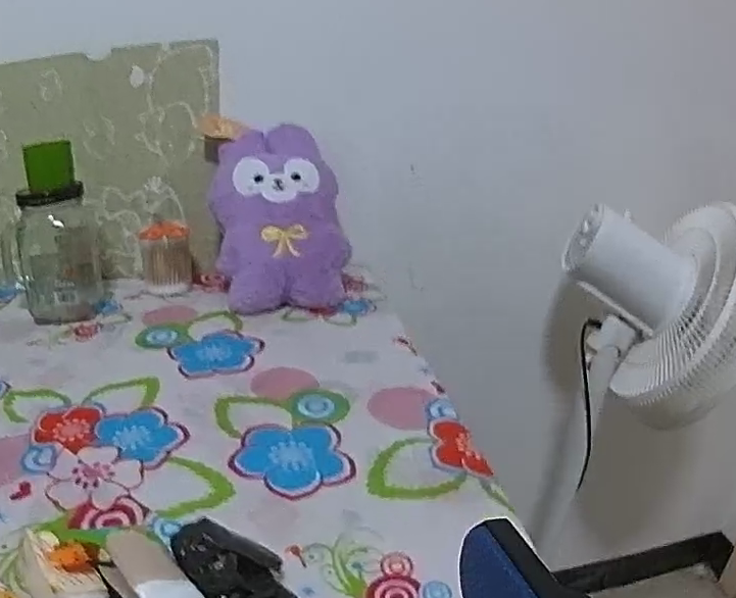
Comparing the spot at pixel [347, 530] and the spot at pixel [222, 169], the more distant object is the spot at pixel [222, 169].
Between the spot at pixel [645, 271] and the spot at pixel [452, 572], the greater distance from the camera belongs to the spot at pixel [645, 271].
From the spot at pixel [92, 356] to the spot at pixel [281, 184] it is 26.2 cm.
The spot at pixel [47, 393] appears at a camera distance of 45.6 cm.
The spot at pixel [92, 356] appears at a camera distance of 52.3 cm.
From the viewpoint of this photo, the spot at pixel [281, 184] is 64.4 cm away.
